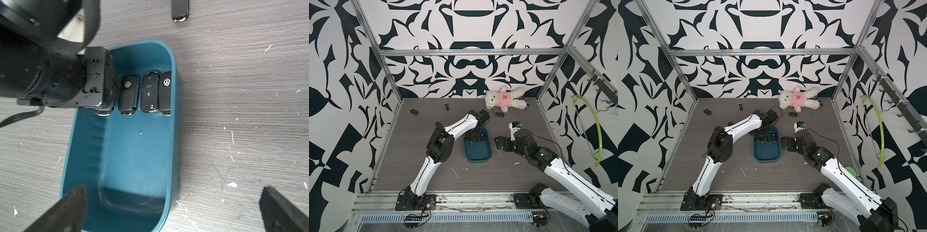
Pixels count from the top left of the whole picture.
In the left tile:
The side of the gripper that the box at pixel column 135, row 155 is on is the left.
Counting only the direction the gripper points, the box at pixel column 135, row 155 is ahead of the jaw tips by 6.3 in.
